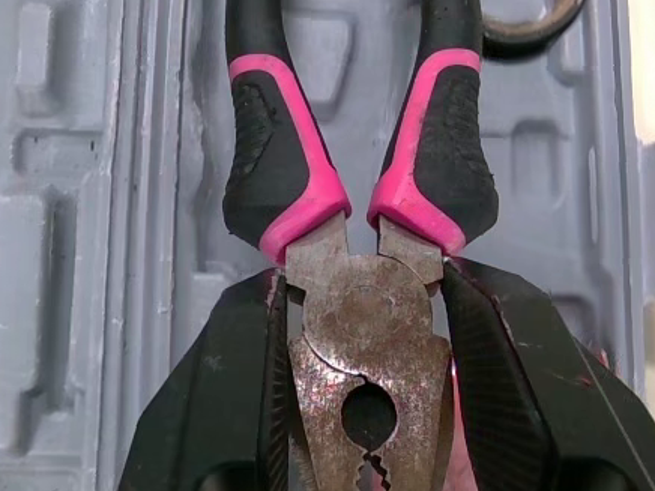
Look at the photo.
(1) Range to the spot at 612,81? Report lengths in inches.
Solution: 6.3
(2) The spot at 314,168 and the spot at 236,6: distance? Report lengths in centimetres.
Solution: 4.5
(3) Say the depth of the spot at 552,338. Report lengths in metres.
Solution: 0.070
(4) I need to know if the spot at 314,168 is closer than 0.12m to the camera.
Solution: yes
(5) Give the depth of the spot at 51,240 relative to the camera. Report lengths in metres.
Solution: 0.146
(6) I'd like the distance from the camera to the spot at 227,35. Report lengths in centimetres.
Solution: 12.0
